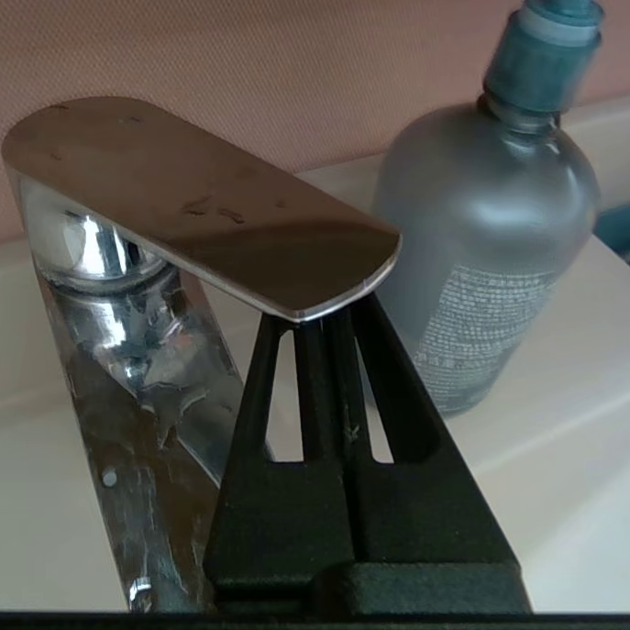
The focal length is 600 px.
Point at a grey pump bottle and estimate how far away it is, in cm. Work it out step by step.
Location: (485, 182)
Edge pixels: (415, 122), (589, 234)
Span in the image = sqrt((589 - 415)^2 + (234 - 122)^2) = 207 px
Actual span ≈ 6.4 cm
Depth = focal length * actual span / span in the image = 600 * 6.4 / 207 = 18.6 cm
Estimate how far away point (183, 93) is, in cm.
25.3
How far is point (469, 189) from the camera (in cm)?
17.3
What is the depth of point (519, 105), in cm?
16.1
